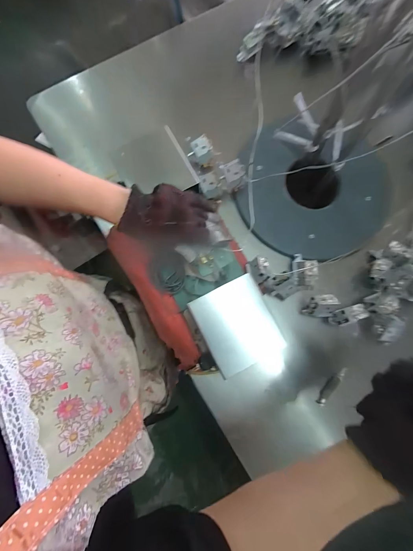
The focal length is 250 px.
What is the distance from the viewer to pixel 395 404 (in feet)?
0.944

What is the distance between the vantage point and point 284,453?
1.286 feet

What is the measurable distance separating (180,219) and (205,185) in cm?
16.0

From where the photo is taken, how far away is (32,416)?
0.183m

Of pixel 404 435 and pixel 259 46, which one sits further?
pixel 259 46

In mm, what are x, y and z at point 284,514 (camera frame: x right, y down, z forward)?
(82, 251, 261)

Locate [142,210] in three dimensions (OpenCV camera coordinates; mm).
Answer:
(-87, -89, 341)

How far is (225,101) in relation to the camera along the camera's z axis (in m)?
0.645

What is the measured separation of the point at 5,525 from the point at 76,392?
81mm

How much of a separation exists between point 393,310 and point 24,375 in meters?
0.513

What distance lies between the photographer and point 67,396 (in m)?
0.207

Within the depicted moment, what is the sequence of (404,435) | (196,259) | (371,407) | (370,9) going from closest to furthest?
(404,435) → (371,407) → (196,259) → (370,9)

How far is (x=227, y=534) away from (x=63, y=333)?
0.269 meters

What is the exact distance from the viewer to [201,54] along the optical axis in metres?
0.585

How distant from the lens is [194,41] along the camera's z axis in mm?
581

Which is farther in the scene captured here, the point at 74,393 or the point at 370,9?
the point at 370,9

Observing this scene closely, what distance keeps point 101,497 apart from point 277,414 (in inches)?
12.14

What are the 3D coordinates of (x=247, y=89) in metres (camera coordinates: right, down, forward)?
(0.100, -0.458, 0.612)

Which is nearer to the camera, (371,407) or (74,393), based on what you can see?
(74,393)

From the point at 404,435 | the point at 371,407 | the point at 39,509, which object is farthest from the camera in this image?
the point at 371,407

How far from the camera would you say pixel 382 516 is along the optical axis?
66.4 centimetres

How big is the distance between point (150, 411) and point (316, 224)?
1.546 ft

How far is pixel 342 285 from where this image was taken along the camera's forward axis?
0.494 metres
